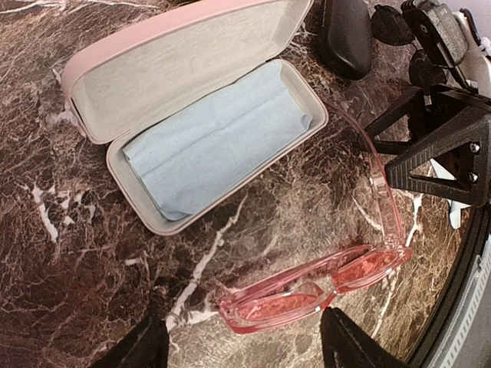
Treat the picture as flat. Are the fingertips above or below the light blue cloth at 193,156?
The fingertips appear below the light blue cloth at 193,156 in the picture.

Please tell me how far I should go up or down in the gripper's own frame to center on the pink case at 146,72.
Go 9.1 cm up.

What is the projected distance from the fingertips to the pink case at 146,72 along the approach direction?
About 8.3 cm, forward only.

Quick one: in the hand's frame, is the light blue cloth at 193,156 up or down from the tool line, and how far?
It's 3.5 cm up.

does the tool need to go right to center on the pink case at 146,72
No

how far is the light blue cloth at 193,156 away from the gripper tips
11.1 cm, roughly.

